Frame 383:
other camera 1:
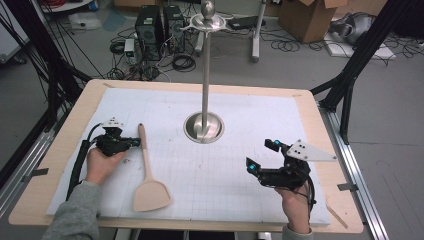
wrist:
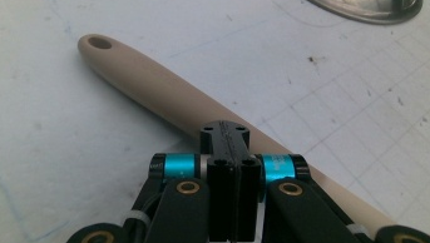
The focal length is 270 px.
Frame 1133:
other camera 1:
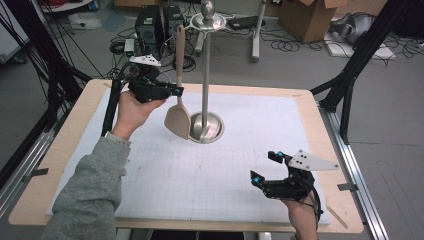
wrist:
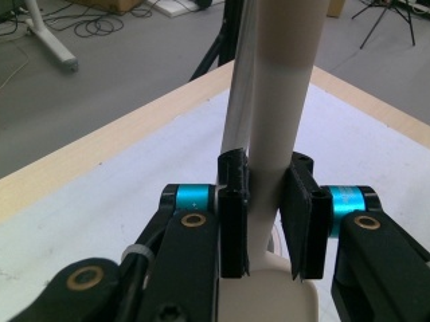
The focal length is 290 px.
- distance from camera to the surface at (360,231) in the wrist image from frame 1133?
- 2.5in
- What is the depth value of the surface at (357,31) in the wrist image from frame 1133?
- 90.3in
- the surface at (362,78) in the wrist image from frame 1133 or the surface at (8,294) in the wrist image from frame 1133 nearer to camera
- the surface at (8,294) in the wrist image from frame 1133
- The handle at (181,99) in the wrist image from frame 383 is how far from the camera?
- 4.1in
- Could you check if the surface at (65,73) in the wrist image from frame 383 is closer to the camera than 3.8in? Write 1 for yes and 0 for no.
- 0
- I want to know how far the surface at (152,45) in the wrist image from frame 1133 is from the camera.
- 71.6in
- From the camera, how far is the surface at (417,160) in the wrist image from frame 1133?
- 17.6in
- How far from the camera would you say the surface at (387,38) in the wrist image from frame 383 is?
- 8.1in
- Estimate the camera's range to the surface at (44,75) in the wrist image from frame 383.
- 4.8in
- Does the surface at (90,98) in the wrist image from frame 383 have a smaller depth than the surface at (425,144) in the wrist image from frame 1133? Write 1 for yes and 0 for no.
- 1
